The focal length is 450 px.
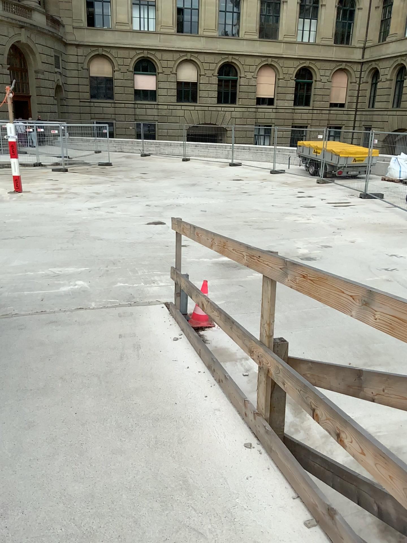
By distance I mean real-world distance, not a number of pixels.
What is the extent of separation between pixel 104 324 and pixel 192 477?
2.48 m

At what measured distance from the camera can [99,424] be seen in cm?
273

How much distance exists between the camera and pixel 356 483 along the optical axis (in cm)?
191

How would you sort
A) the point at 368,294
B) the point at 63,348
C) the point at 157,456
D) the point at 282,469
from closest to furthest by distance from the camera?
the point at 368,294, the point at 282,469, the point at 157,456, the point at 63,348

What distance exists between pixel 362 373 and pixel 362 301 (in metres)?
0.46

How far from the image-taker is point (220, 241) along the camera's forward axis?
9.92ft

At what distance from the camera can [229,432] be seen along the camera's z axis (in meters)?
2.63

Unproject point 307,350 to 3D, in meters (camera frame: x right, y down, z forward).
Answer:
(1.02, 0.79, 4.47)

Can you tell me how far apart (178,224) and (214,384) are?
1.46 meters

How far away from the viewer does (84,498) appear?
210 centimetres

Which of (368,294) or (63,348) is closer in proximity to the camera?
(368,294)

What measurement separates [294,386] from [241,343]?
0.60m

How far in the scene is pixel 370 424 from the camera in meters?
3.47

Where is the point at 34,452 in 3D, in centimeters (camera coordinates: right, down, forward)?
(-93, 99, 246)

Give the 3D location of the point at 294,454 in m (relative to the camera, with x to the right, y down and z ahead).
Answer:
(0.45, 0.92, 2.26)

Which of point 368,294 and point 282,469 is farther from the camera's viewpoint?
point 282,469

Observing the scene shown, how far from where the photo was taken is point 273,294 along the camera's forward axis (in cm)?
233

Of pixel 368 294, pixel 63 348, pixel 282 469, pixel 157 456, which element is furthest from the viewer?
pixel 63 348

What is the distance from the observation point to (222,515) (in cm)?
199

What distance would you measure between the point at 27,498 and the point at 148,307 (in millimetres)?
2961

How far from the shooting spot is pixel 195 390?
316 centimetres

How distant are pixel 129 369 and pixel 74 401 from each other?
1.87ft
